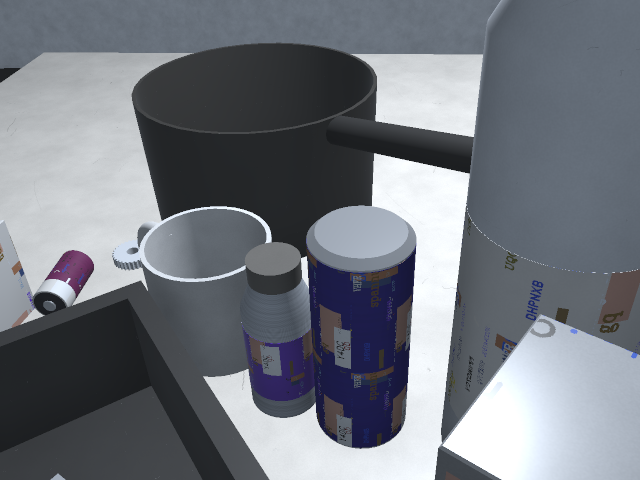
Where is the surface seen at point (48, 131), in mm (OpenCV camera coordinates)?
(-313, -125, 732)

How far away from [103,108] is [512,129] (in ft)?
2.17

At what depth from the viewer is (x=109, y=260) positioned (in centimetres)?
52.0

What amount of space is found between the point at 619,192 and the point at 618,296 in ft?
0.16

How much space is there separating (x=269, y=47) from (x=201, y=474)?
0.41 m

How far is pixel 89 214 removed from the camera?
58.0 cm

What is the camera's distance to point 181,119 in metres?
0.60

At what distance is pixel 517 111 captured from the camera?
0.22 meters

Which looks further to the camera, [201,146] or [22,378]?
[201,146]

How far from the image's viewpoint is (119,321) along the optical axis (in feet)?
1.20

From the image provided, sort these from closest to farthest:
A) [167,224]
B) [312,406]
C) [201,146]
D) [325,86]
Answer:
1. [312,406]
2. [167,224]
3. [201,146]
4. [325,86]

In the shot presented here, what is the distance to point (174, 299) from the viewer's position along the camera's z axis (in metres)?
0.38

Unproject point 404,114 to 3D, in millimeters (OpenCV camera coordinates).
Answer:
(98, -146, 736)

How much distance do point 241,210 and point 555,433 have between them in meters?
0.29

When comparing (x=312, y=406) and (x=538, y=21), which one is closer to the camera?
(x=538, y=21)

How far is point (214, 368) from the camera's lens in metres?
0.41

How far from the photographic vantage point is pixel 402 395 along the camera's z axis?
1.141ft

